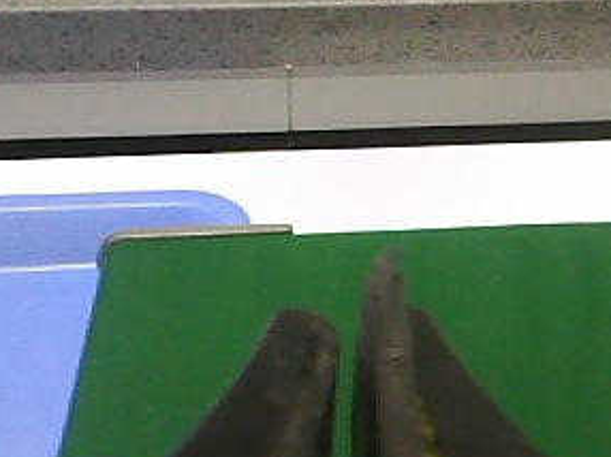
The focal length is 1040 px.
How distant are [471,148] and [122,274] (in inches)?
10.76

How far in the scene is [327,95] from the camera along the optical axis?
60.6cm

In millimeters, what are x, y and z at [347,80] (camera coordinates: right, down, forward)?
(24, -86, 600)

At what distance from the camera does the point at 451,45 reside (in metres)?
0.58

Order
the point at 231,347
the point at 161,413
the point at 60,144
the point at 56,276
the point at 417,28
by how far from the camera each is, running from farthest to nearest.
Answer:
the point at 60,144 > the point at 417,28 > the point at 56,276 > the point at 231,347 > the point at 161,413

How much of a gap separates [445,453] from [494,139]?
556 millimetres

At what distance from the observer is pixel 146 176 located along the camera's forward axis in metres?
0.61

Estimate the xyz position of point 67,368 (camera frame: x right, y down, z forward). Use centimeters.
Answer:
(-10.4, 6.1, 47.3)

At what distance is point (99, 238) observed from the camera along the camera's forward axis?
0.53 metres

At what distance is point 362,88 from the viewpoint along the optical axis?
0.60 m

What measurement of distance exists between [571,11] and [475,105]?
8.0cm

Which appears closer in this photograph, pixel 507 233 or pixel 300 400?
pixel 300 400

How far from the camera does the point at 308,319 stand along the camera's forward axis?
0.11 m

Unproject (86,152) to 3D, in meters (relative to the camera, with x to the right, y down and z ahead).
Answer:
(-0.130, -0.045, 0.629)

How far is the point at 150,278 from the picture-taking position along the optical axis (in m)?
0.42

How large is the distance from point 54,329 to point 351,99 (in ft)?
0.72

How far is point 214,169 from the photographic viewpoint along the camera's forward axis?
61.2cm

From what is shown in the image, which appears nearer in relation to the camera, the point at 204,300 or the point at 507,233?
the point at 204,300

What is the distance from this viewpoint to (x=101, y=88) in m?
0.60

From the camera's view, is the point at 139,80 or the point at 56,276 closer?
the point at 56,276

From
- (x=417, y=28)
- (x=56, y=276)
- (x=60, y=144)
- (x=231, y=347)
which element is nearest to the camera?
(x=231, y=347)

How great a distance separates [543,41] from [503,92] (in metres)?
0.04

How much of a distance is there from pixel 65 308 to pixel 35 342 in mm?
25
